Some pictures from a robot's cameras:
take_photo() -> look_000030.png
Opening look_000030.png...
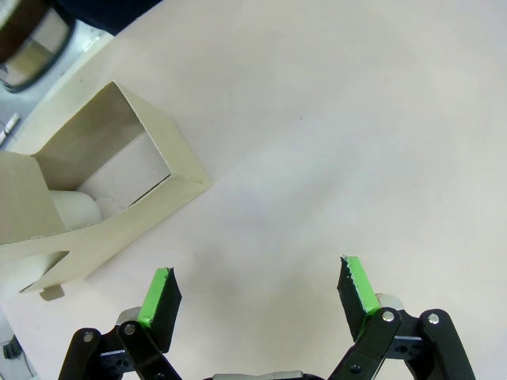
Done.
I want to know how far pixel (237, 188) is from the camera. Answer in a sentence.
The depth of pixel (237, 188) is 9.7 in.
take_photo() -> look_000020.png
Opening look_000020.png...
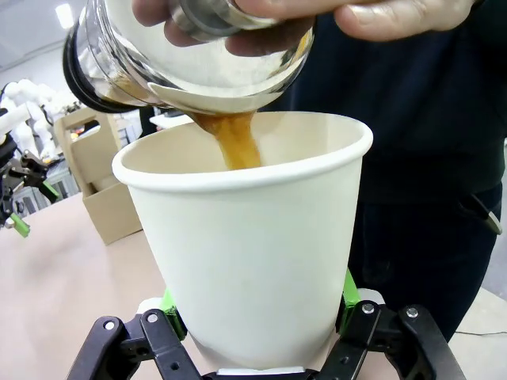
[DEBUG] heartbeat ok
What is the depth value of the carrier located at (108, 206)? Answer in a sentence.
Relative to the camera, the carrier located at (108, 206) sits at a depth of 16.8 in.
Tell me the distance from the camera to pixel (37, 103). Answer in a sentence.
Seen from the camera, pixel (37, 103) lies at a depth of 66.3 in.
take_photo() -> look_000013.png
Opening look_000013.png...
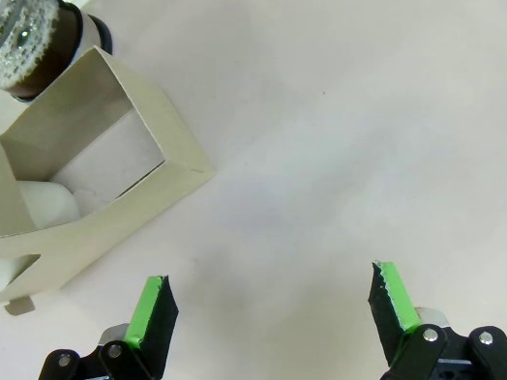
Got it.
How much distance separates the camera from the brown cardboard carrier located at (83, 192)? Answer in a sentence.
The photo places the brown cardboard carrier located at (83, 192) at a depth of 10.5 in.
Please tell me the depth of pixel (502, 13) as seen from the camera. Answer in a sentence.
In this image, the depth of pixel (502, 13) is roughly 8.5 in.
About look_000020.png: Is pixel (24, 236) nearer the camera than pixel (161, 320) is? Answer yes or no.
no
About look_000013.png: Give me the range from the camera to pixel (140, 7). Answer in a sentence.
The camera depth at pixel (140, 7) is 10.6 in.
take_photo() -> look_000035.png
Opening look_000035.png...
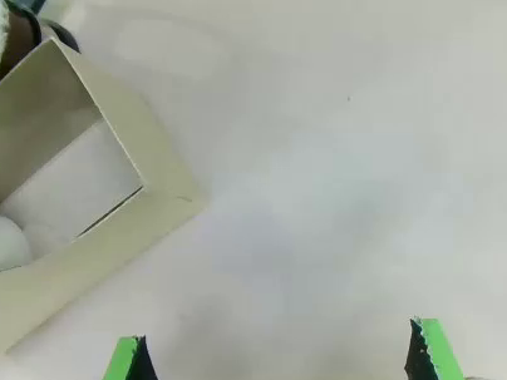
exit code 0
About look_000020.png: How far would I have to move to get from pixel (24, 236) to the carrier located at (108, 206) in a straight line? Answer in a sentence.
As the crow flies, pixel (24, 236) to the carrier located at (108, 206) is 5.8 in.
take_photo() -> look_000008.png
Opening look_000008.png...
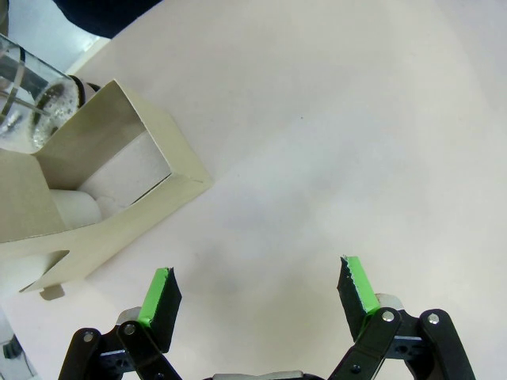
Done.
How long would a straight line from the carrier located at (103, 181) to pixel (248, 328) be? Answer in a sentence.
The 3D distance between the carrier located at (103, 181) and pixel (248, 328) comes to 7.8 in.
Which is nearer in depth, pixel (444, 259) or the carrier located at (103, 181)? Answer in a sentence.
Of the two, pixel (444, 259) and the carrier located at (103, 181), the one nearest the camera is pixel (444, 259).
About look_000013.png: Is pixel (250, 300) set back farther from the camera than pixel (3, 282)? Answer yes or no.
yes
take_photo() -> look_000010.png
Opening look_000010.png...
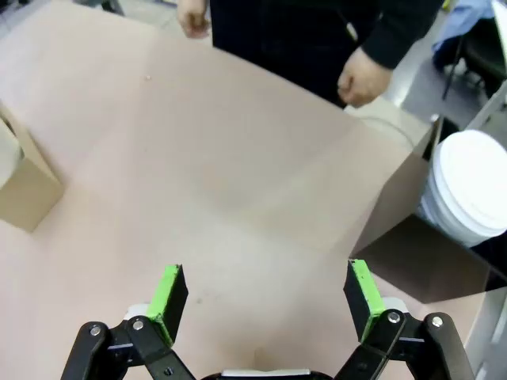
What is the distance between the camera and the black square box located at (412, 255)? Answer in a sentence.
The camera depth at the black square box located at (412, 255) is 8.1 in.
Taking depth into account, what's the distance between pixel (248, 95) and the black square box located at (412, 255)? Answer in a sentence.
The direct distance between pixel (248, 95) and the black square box located at (412, 255) works out to 11.3 in.
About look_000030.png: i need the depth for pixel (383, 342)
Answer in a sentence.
From where the picture was taken, pixel (383, 342) is about 3.1 in away.
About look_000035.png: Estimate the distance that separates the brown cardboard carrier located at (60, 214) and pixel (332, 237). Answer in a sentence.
The segment joining the brown cardboard carrier located at (60, 214) and pixel (332, 237) has a length of 6.4 in.
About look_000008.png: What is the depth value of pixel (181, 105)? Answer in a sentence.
The depth of pixel (181, 105) is 10.1 in.
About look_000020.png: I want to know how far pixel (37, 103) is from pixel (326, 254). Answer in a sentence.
The direct distance between pixel (37, 103) and pixel (326, 254) works out to 95.5 in.
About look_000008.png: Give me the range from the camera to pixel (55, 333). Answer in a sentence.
Pixel (55, 333) has a depth from the camera of 10.4 in.
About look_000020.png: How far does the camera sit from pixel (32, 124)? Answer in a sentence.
The depth of pixel (32, 124) is 78.0 in.
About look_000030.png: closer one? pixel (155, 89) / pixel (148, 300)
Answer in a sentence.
Measured from the camera, the closer of pixel (155, 89) and pixel (148, 300) is pixel (148, 300).
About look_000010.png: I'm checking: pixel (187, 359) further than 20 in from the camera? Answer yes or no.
no
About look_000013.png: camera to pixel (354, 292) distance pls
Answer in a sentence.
Measured from the camera, pixel (354, 292) is 9.0 in away.
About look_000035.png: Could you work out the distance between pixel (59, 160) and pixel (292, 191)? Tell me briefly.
Straight-line distance, pixel (59, 160) to pixel (292, 191): 5.8 in.
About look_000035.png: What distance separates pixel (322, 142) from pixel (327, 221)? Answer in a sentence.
In the real scene, pixel (322, 142) and pixel (327, 221) are separated by 1.7 in, point to point.
